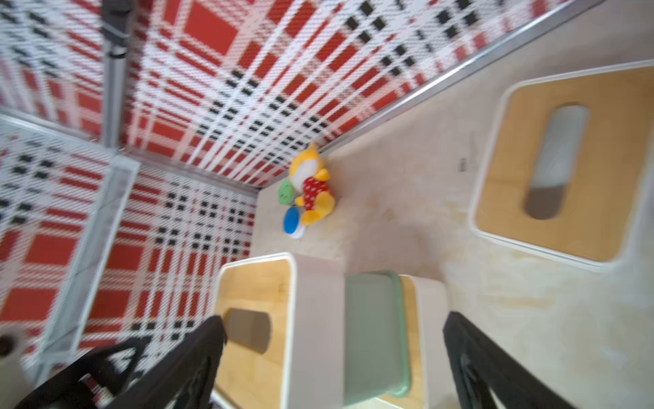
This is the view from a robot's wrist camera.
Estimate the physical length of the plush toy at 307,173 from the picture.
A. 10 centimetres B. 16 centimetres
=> B
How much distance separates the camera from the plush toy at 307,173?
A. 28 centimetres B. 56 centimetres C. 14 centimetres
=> B
